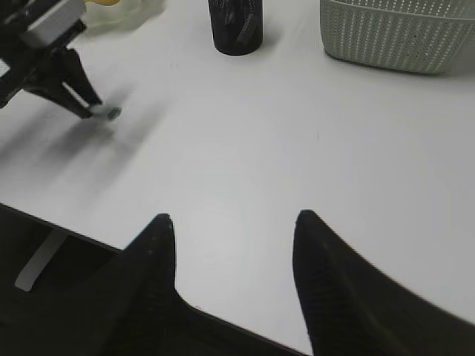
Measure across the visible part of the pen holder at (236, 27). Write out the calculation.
True size ≈ 7.1 cm
Edge pixels: (211, 28), (262, 28)
Apparent size = 262 − 211 = 51 px
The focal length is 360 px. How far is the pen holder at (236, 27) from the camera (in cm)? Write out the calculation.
Depth = focal length × true size / apparent size = 360 × 7.1 / 51 = 50.1 cm
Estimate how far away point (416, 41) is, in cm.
43.0
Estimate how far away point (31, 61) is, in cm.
32.3
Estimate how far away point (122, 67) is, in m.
0.53
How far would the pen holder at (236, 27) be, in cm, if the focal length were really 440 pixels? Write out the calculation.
Depth = focal length × true size / apparent size = 440 × 7.1 / 51 = 61.3 cm
